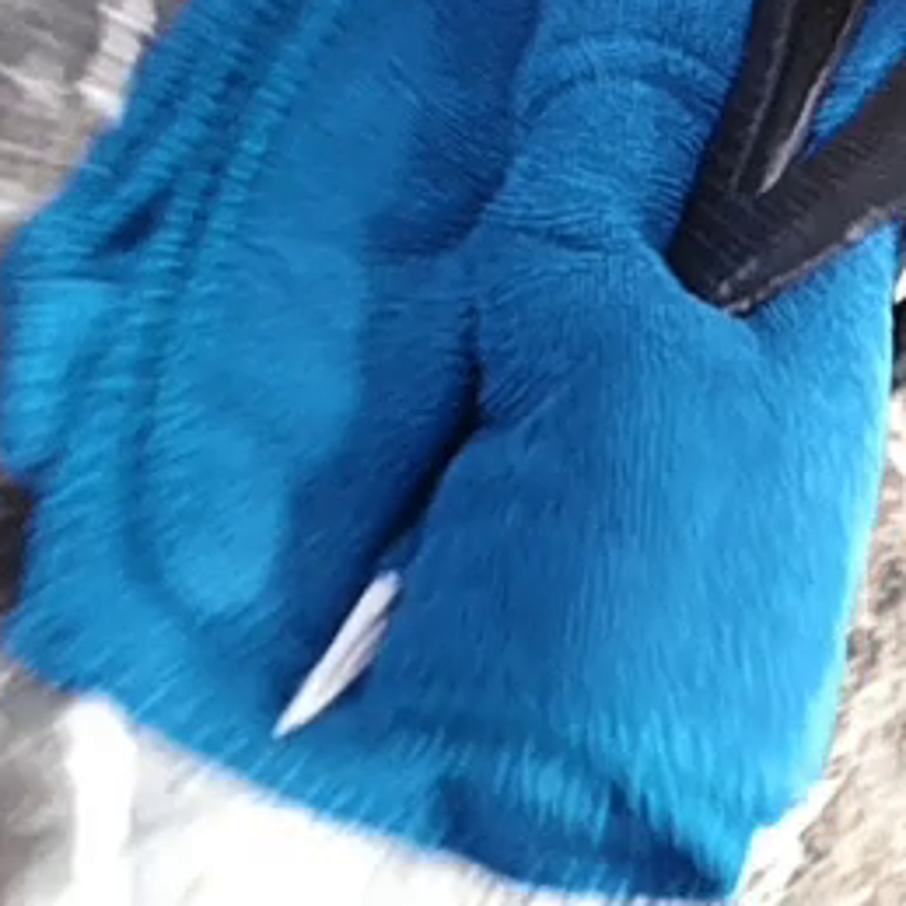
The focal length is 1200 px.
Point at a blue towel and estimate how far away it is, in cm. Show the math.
Location: (348, 320)
Edges: (68, 183), (877, 487)
Size in pixels = √((877 − 68)² + (487 − 183)²) = 864 px
Real size ≈ 11.3 cm
Distance = focal length × real size / size in pixels = 1200 × 11.3 / 864 = 15.7 cm
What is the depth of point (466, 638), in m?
0.134
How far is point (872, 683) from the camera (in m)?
0.215
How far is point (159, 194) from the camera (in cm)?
15.8
